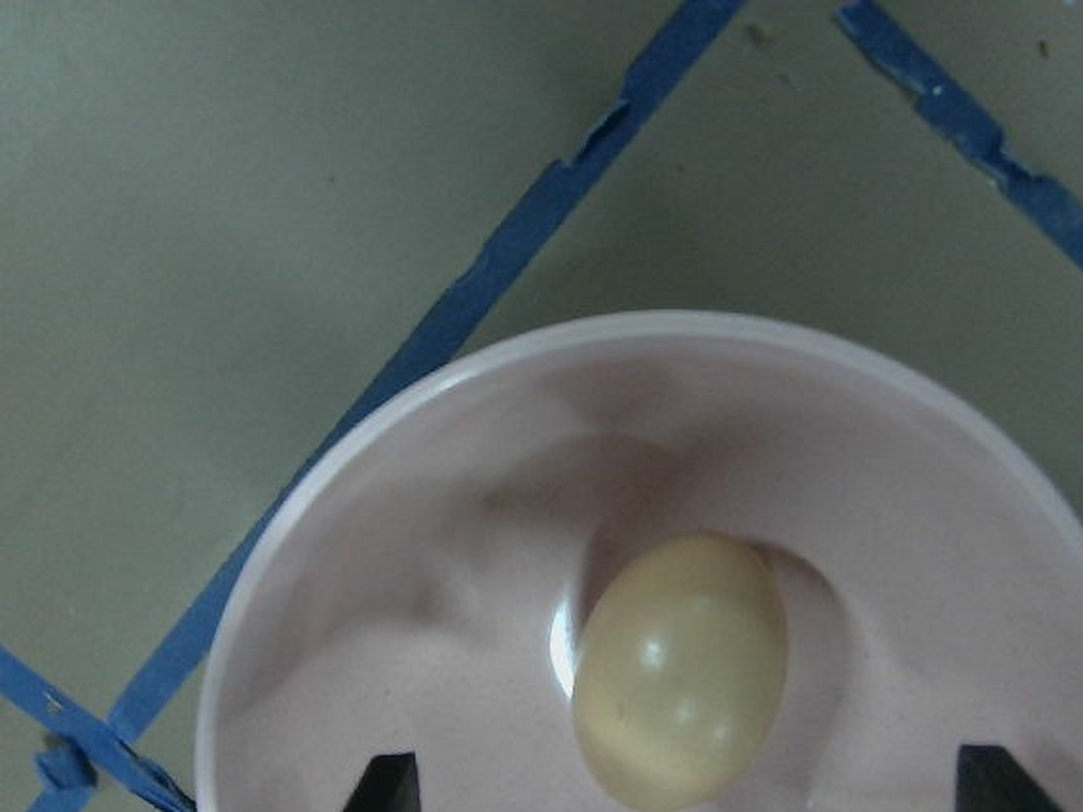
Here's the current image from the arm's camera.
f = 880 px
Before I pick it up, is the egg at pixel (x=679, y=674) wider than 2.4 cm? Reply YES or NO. YES.
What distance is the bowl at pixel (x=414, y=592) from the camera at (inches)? 6.9 in.
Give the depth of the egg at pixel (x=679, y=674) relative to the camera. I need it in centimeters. 16.0 cm.
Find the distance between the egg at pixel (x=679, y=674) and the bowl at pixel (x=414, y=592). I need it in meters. 0.055 m.
